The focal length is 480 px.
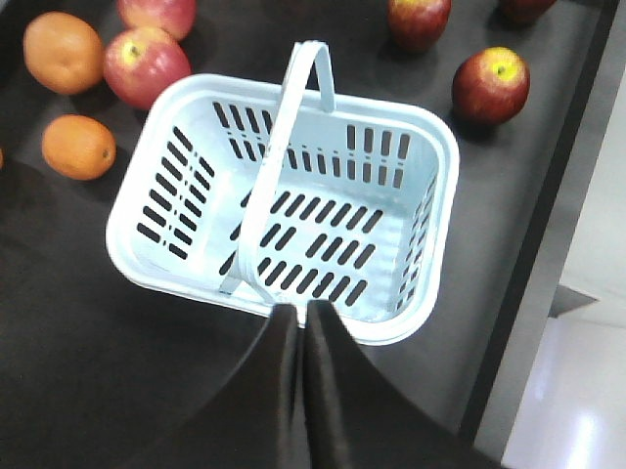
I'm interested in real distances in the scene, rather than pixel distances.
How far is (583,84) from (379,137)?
0.868 feet

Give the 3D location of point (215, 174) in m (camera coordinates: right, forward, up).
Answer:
(-0.095, 0.543, 0.041)

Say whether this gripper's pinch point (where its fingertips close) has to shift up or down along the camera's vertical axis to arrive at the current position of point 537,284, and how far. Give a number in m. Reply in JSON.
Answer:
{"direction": "down", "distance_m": 0.035}

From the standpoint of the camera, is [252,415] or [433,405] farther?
[433,405]

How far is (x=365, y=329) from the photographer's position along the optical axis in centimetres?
35.8

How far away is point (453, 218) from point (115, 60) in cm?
41.6

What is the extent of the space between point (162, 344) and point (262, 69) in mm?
356

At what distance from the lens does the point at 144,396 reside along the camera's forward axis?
0.503 meters

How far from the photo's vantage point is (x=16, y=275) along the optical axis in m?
0.572

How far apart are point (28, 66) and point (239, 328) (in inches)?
15.74

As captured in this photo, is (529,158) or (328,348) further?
(529,158)

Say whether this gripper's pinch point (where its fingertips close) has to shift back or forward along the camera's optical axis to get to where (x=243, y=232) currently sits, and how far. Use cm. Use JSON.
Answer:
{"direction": "forward", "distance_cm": 16.2}

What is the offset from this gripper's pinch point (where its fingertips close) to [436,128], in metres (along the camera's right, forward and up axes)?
(0.113, 0.274, 0.098)

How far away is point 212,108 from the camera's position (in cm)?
46.0

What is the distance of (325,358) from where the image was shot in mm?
87

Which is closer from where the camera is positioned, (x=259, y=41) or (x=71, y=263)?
(x=71, y=263)

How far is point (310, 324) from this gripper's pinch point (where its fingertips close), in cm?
2.0

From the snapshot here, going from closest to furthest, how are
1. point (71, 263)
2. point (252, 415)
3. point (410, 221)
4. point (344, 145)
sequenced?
point (252, 415)
point (344, 145)
point (410, 221)
point (71, 263)

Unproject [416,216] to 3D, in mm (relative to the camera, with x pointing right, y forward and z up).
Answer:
(120, 492, -6)

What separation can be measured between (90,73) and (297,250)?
33.4 cm

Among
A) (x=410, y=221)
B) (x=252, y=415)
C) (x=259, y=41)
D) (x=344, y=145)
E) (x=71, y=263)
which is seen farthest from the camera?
(x=259, y=41)

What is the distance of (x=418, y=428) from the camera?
6.5 cm

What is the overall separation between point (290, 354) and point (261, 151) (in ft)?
1.448

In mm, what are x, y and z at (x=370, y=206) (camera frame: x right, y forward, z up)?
(79, 534, 4)

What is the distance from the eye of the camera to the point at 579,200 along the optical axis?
443mm

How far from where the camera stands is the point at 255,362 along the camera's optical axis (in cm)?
8.5

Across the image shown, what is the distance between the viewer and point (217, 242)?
1.776 ft
